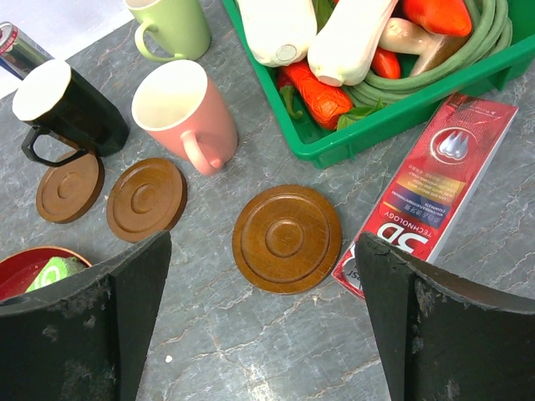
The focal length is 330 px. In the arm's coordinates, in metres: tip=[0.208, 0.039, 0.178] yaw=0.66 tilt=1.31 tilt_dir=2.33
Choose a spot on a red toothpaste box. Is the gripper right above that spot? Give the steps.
Red toothpaste box: at (415, 215)
Spot straight below the gripper: (326, 290)
Offset right in the image ≈ 0.082 m
Offset up in the image ≈ 0.048 m
Image right, in the arm's axes = (cos(yaw), sin(yaw)) = (cos(0.66), sin(0.66)) = (0.790, 0.613)
Image up, in the arm's axes = (-sin(yaw), cos(yaw)) = (-0.613, 0.790)
Move = offset right × image right + offset up × image up = 0.082 × (0.790, 0.613) + 0.048 × (-0.613, 0.790) = (0.035, 0.088) m
Goal = tip + move = (0.208, 0.039) + (0.035, 0.088) = (0.243, 0.127) m
Length of the move = √(0.035² + 0.088²) = 0.095 m
Lined up (within 0.02 m)? 0.095 ≥ 0.02, so no
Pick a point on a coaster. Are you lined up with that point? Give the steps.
Coaster: at (287, 238)
Spot straight below the gripper: (326, 290)
Offset right in the image ≈ -0.033 m
Offset up in the image ≈ 0.051 m
Image right, in the arm's axes = (cos(yaw), sin(yaw)) = (cos(0.66), sin(0.66)) = (0.790, 0.613)
Image up, in the arm's axes = (-sin(yaw), cos(yaw)) = (-0.613, 0.790)
Move = offset right × image right + offset up × image up = -0.033 × (0.790, 0.613) + 0.051 × (-0.613, 0.790) = (-0.057, 0.020) m
Goal = tip + move = (0.208, 0.039) + (-0.057, 0.020) = (0.151, 0.059) m
Length of the move = √((-0.057)² + 0.020²) = 0.060 m
Lined up (within 0.02 m)? 0.060 ≥ 0.02, so no
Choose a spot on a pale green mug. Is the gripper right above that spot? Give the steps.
Pale green mug: at (175, 22)
Spot straight below the gripper: (326, 290)
Offset right in the image ≈ -0.149 m
Offset up in the image ≈ 0.325 m
Image right, in the arm's axes = (cos(yaw), sin(yaw)) = (cos(0.66), sin(0.66)) = (0.790, 0.613)
Image up, in the arm's axes = (-sin(yaw), cos(yaw)) = (-0.613, 0.790)
Move = offset right × image right + offset up × image up = -0.149 × (0.790, 0.613) + 0.325 × (-0.613, 0.790) = (-0.317, 0.165) m
Goal = tip + move = (0.208, 0.039) + (-0.317, 0.165) = (-0.109, 0.204) m
Length of the move = √((-0.317)² + 0.165²) = 0.357 m
Lined up (within 0.02 m)? 0.357 ≥ 0.02, so no
